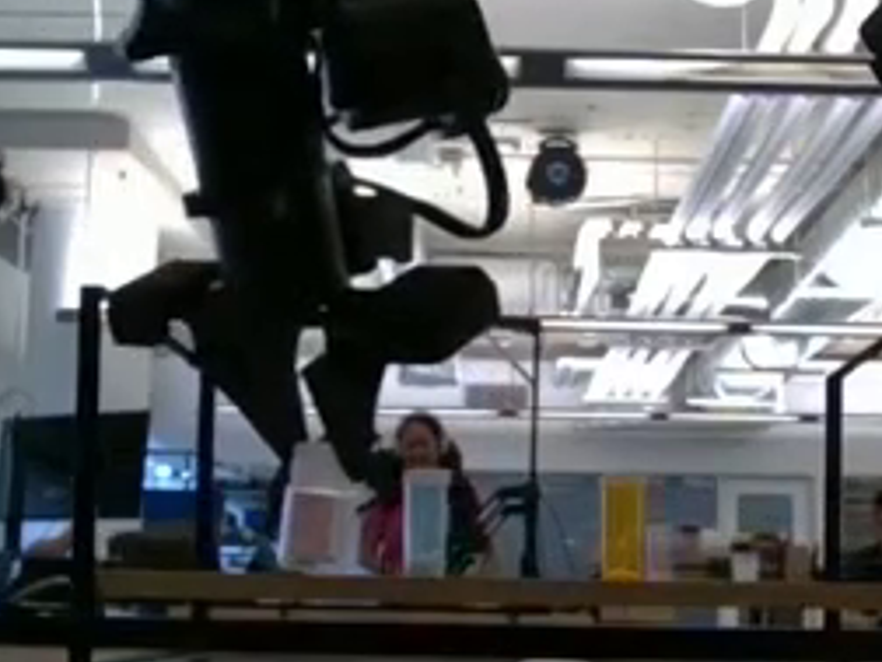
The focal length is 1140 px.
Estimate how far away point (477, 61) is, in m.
0.494
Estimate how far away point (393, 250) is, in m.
0.559
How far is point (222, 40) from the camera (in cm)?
45.2
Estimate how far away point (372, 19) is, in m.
0.477
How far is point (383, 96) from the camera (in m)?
0.486
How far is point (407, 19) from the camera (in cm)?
48.1
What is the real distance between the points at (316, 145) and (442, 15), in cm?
7.7
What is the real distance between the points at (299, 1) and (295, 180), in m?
0.080
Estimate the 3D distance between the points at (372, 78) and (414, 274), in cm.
8.3
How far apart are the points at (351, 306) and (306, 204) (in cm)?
4.8
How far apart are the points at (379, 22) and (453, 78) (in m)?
0.039
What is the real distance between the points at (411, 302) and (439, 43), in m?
0.113
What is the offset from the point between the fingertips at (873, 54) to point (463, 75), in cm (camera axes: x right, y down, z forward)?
-14.4, -2.9, 10.0
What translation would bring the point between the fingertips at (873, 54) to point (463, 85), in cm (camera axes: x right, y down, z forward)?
-14.4, -2.6, 10.3
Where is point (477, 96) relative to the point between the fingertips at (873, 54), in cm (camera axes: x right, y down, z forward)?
-13.8, -2.4, 11.2
